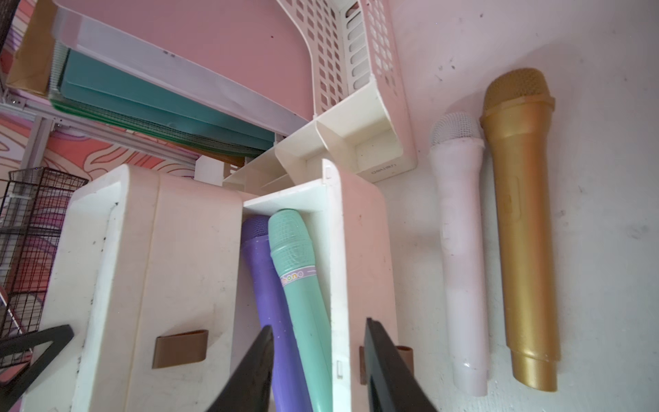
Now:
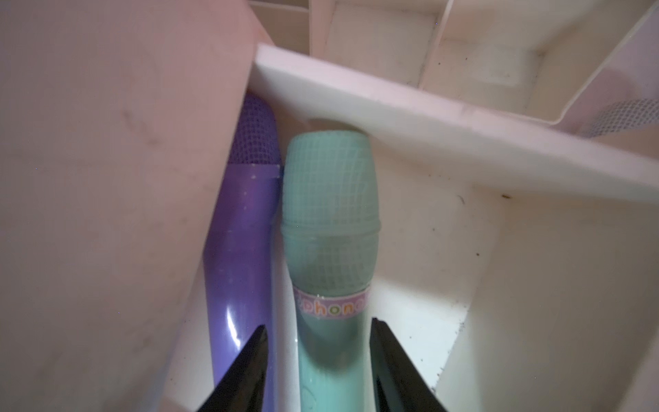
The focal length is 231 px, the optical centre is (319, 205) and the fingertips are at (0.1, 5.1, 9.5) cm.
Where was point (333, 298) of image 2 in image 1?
[287, 273]
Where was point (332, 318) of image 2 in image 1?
[289, 282]
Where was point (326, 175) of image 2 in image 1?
[272, 229]
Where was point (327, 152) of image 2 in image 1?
[274, 220]
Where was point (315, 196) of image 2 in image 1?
[274, 237]
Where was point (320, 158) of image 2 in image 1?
[273, 224]
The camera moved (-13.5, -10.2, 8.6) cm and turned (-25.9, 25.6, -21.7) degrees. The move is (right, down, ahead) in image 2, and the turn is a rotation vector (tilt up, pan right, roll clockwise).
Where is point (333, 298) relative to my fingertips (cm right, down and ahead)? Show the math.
Match in image 1: (287, 273)
Lens distortion: small
Without the rotation = (287, 273) rotated by (25.9, -25.6, 21.7) degrees = (161, 127)
Disparity in x = 161 - 333 = -172 px
Pixels from centre = 161 - 319 = -158 px
Depth = (focal length * move right - pixels from centre * move ahead) / disparity = (231 * (-13.5) - (-158) * 8.6) / (-172) = (-3118.5 - (-1358.8)) / (-172) = -1759.7 / (-172) = 10.2 cm
Right of the camera ~ 0.6 cm
Down from the camera ~ 3.8 cm
Offset = (right, down, depth) - fingertips = (0.6, 3.8, 10.2) - (0.1, 5.1, 9.5) = (0.5, -1.3, 0.7) cm
Between the fingers? maybe
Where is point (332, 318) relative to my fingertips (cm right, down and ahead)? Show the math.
Match in image 1: (289, 282)
Lens distortion: small
Without the rotation = (289, 282) rotated by (25.9, -25.6, 21.7) degrees = (162, 138)
Disparity in y = 138 - 318 = -180 px
Pixels from centre = 138 - 205 = -67 px
Depth = (focal length * move down - pixels from centre * move ahead) / disparity = (231 * (-10.2) - (-67) * 8.6) / (-180) = (-2356.2 - (-576.2)) / (-180) = -1780 / (-180) = 9.9 cm
Right of the camera ~ 0.5 cm
Down from the camera ~ 4.5 cm
Offset = (right, down, depth) - fingertips = (0.5, 4.5, 9.9) - (0.1, 5.1, 9.5) = (0.4, -0.6, 0.4) cm
Between the fingers? maybe
